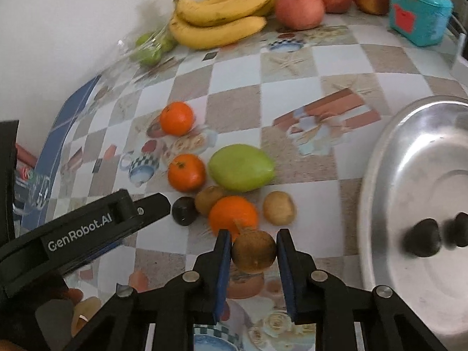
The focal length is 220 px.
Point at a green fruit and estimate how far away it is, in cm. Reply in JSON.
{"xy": [239, 167], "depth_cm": 16.5}
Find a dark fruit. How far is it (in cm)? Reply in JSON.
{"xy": [184, 213], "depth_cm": 17.7}
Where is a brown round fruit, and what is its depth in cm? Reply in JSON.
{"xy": [253, 252], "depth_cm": 11.0}
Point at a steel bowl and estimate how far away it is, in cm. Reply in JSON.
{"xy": [436, 149], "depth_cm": 14.6}
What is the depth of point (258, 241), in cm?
11.3
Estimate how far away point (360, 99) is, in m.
0.19
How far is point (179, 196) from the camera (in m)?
0.21
